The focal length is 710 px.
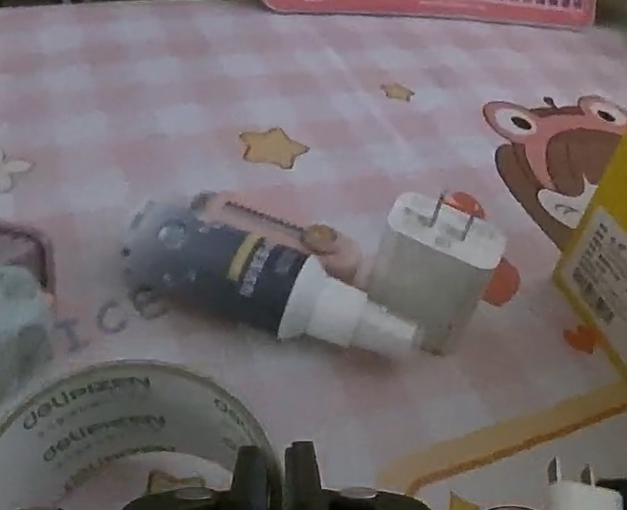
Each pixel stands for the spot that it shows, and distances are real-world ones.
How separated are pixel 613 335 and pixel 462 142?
15.2 centimetres

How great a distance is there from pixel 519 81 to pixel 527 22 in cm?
11.7

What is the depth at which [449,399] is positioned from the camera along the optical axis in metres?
0.263

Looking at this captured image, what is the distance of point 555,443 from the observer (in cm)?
25.6

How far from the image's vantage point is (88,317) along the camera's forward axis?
0.849 feet

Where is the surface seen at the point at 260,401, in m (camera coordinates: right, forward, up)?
(-0.018, 0.247, -0.052)

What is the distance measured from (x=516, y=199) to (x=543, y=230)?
0.025 meters

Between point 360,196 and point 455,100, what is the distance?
13.2 cm

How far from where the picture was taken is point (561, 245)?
346 millimetres

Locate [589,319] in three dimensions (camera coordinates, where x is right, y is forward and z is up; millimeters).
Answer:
(125, 305, -28)

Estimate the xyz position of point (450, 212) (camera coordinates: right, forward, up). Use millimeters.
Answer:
(51, 261, 16)

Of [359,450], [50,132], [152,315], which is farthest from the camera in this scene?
[50,132]

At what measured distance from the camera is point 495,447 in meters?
0.250

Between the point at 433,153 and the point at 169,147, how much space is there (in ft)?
0.465

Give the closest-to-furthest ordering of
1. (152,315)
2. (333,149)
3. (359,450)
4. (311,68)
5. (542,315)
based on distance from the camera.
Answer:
(359,450) < (152,315) < (542,315) < (333,149) < (311,68)

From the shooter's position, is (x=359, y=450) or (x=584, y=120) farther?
(x=584, y=120)

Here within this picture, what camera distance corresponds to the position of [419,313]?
0.863ft

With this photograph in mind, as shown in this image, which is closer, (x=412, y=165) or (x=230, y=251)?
(x=230, y=251)

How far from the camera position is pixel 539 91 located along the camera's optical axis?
0.472 m

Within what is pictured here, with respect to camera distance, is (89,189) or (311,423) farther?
(89,189)

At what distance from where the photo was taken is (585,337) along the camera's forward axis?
0.301 metres

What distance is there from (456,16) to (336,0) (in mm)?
104

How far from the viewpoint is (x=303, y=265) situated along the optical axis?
0.255 metres
